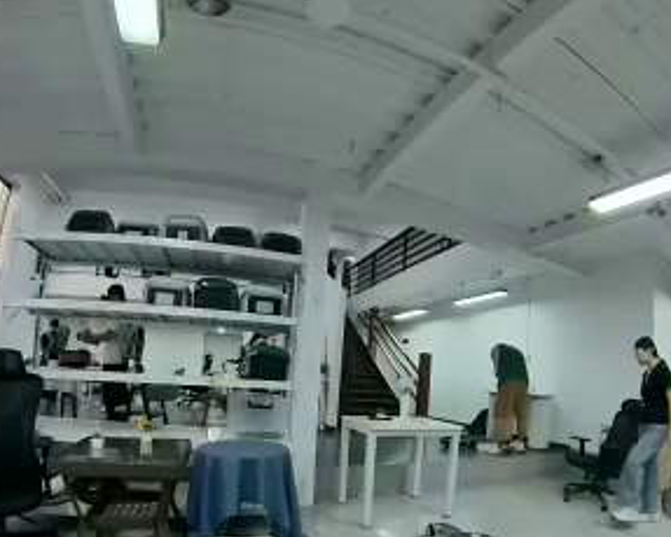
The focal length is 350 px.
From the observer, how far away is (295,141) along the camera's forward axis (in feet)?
9.748

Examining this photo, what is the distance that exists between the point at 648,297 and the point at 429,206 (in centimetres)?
288.4

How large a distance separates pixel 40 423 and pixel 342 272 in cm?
739.9

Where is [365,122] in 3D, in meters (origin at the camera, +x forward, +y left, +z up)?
(2.697, -0.214, 1.094)

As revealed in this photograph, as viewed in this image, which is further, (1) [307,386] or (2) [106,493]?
(1) [307,386]

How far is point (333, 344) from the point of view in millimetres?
5010

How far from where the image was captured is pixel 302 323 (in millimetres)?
2398

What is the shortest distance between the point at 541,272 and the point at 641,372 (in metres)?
2.223

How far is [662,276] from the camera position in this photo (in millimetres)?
3571

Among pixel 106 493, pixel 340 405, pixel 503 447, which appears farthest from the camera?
pixel 340 405

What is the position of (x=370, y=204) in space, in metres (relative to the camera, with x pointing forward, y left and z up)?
(3.355, -0.316, 0.596)

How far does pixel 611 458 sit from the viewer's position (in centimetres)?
250.1

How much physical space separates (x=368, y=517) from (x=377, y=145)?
2.879 m

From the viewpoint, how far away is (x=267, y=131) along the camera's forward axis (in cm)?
286.9

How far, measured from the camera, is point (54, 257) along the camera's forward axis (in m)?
2.412

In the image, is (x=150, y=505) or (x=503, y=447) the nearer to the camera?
(x=150, y=505)

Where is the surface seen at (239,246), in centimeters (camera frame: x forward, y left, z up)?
(253.0, 67.0, 17.1)

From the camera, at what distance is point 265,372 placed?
2.218 metres

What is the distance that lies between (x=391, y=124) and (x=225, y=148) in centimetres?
133.8

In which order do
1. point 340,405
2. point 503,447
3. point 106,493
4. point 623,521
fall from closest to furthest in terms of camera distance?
point 106,493 → point 623,521 → point 503,447 → point 340,405

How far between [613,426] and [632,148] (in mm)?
2753

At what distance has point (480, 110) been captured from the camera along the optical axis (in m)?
2.363

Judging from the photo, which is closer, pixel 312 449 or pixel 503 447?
pixel 312 449
